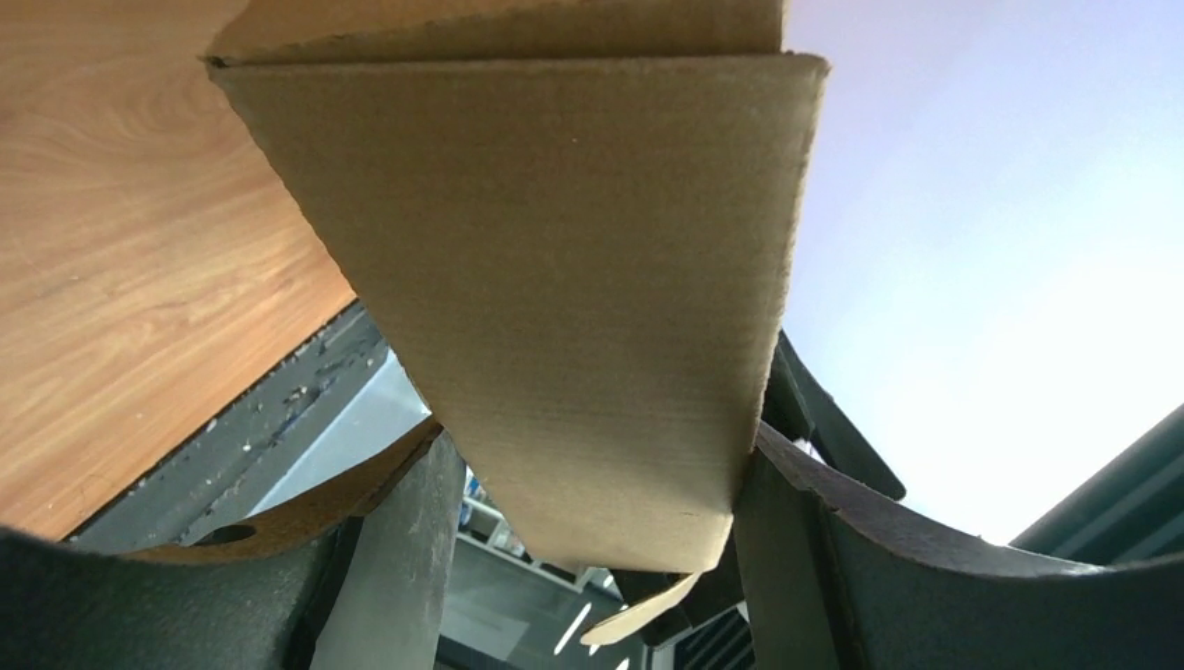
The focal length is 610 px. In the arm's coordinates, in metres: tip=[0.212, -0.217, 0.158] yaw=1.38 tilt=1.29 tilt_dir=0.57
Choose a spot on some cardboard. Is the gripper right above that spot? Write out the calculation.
Cardboard: pixel (549, 201)
Going straight down, the gripper lands at: (5, 153)
Error right in the image ≈ 0.033 m
Error up in the image ≈ 0.080 m (measured in the arm's xy plane; from this camera angle, the point appears below the landing spot)
Image right, in the arm's axes = (cos(yaw), sin(yaw)) = (cos(1.38), sin(1.38)) = (0.190, 0.982)
Image up, in the arm's axes = (-sin(yaw), cos(yaw)) = (-0.982, 0.190)
Move = error right × image right + error up × image up = 0.033 × (0.190, 0.982) + 0.080 × (-0.982, 0.190) = (-0.072, 0.048) m
Target = tip + move = (0.212, -0.217) + (-0.072, 0.048) = (0.140, -0.169) m
Length of the move = √((-0.072)² + 0.048²) = 0.087 m
Lined up (within 0.02 m)? 0.087 ≥ 0.02, so no
